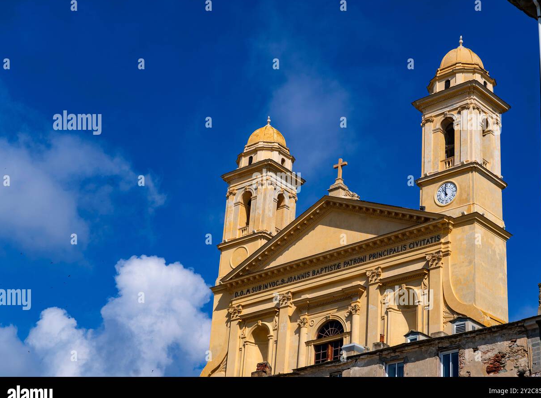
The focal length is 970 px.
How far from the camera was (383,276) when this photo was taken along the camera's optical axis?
4324 centimetres

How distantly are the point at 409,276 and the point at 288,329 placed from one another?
6890 mm

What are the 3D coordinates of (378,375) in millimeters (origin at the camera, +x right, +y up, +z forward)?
(3162, -5185, 28511)

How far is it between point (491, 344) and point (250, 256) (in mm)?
23037

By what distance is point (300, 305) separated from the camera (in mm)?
45976

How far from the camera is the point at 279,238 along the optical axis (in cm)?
4759

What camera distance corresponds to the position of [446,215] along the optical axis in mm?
41702

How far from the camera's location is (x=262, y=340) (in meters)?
47.9

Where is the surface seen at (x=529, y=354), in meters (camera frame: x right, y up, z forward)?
(6.74, -4.05, 25.24)

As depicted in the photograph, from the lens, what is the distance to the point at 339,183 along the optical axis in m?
47.3

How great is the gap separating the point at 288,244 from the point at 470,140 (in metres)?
10.2

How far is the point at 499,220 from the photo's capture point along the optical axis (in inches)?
1695

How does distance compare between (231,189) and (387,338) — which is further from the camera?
(231,189)

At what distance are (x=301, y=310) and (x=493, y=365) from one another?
67.1 ft

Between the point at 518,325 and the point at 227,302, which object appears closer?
the point at 518,325

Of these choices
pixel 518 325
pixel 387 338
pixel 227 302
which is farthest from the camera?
pixel 227 302

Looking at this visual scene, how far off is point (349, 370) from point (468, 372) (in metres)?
4.43

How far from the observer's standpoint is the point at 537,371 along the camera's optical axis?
24.6 metres

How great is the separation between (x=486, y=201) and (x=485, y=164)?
88.6 inches

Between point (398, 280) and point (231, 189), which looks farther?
point (231, 189)

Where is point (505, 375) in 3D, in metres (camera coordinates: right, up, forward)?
(6.16, -4.62, 25.46)

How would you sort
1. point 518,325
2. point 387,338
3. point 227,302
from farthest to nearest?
point 227,302 > point 387,338 > point 518,325
